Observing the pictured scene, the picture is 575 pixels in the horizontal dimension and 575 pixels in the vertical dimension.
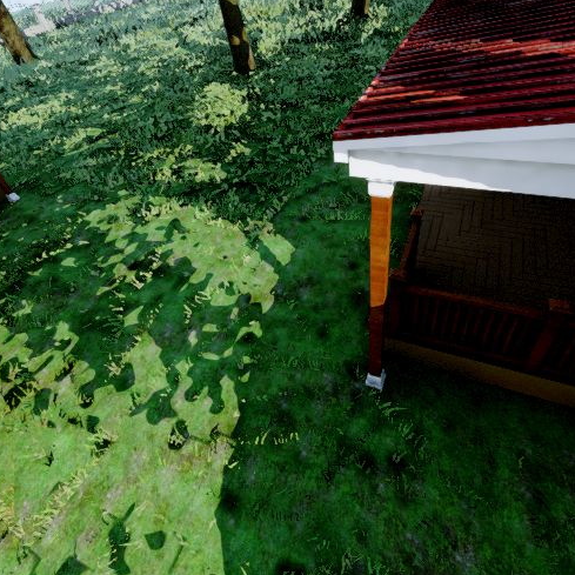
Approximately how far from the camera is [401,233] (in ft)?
21.4

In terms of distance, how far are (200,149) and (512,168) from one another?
30.2 feet

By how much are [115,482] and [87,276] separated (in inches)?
153

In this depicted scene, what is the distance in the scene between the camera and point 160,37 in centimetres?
2123

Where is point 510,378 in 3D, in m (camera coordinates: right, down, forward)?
(2.48, 0.98, 4.27)

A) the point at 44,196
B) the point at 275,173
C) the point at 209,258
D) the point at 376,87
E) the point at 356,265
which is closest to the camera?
the point at 376,87

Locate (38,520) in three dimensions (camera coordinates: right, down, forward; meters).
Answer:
(-2.62, 2.42, 4.17)

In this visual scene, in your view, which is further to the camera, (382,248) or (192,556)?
(192,556)

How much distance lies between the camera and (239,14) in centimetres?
1319

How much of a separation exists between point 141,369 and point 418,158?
4540mm

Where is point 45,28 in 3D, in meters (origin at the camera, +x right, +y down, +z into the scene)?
(-19.56, -20.96, 28.70)

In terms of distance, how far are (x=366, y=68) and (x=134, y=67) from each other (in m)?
11.4

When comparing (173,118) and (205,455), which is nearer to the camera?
(205,455)

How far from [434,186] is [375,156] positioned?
4790mm

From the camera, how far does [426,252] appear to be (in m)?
5.56

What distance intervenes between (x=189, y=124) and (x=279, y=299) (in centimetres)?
829

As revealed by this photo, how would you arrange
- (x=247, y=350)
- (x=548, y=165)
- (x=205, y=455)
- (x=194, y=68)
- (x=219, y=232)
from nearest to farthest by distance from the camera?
(x=548, y=165)
(x=205, y=455)
(x=247, y=350)
(x=219, y=232)
(x=194, y=68)

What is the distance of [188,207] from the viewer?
8018 mm

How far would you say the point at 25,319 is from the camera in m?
6.33

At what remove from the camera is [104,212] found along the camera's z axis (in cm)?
840

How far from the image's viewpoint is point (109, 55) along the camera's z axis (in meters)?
20.1

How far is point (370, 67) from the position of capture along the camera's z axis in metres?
12.8

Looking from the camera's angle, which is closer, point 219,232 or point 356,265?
point 356,265
